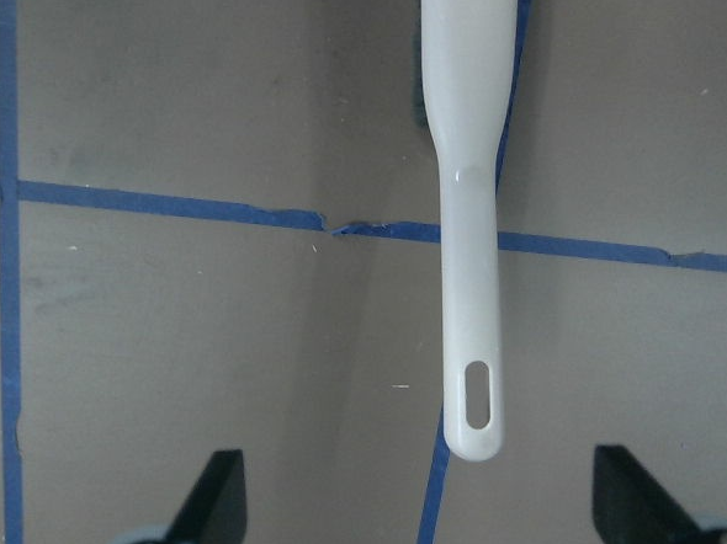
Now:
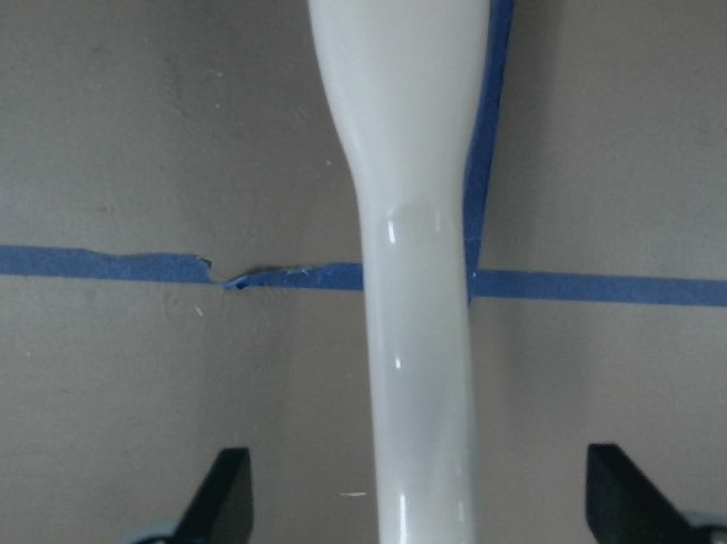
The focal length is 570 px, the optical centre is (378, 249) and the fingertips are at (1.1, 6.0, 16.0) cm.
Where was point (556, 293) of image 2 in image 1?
[539, 249]
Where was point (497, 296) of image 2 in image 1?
[503, 248]
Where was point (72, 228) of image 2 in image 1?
[243, 190]
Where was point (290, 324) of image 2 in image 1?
[370, 260]
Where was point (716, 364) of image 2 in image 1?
[642, 305]
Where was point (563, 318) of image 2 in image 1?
[544, 266]
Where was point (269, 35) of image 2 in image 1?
[377, 81]
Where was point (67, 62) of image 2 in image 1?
[257, 89]
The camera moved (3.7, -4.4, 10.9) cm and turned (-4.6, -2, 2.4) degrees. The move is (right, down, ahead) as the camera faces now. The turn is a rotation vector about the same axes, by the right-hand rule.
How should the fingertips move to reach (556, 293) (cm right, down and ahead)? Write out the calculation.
In image 1: (539, 249)
Lens distortion: small
Corrected for the turn = (539, 249) rotated by (4.6, 2, -2.4) degrees = (560, 196)
Parallax in y = 196 − 293 = -97 px
Pixels from centre = 196 − 249 = -53 px
Depth = (focal length × move down − pixels from centre × move ahead) / parallax = (570 × (-4.4) − (-53) × 10.9) / (-97) = (-2508 − (-577.7)) / (-97) = -1930.3 / (-97) = 19.9 cm
Right of the camera = (x − centre x) × depth / focal length = (556 − 378) × 19.9 / 570 = 6.2 cm
Down from the camera = (y − centre y) × depth / focal length = (293 − 249) × 19.9 / 570 = 1.5 cm
Offset = (right, down, depth) − fingertips = (6.2, 1.5, 19.9) − (1.1, 6.0, 16.0) = (5.1, -4.5, 3.9) cm
If I closed now, would that point be between the fingertips? no
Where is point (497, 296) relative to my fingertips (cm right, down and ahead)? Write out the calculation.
In image 1: (503, 248)
Lens distortion: small
Corrected for the turn = (503, 248) rotated by (4.6, 2, -2.4) degrees = (523, 196)
Parallax in y = 196 − 296 = -100 px
Pixels from centre = 196 − 249 = -53 px
Depth = (focal length × move down − pixels from centre × move ahead) / parallax = (570 × (-4.4) − (-53) × 10.9) / (-100) = (-2508 − (-577.7)) / (-100) = -1930.3 / (-100) = 19.3 cm
Right of the camera = (x − centre x) × depth / focal length = (497 − 378) × 19.3 / 570 = 4.0 cm
Down from the camera = (y − centre y) × depth / focal length = (296 − 249) × 19.3 / 570 = 1.6 cm
Offset = (right, down, depth) − fingertips = (4.0, 1.6, 19.3) − (1.1, 6.0, 16.0) = (2.9, -4.4, 3.3) cm
If I closed now, would that point be between the fingertips? no
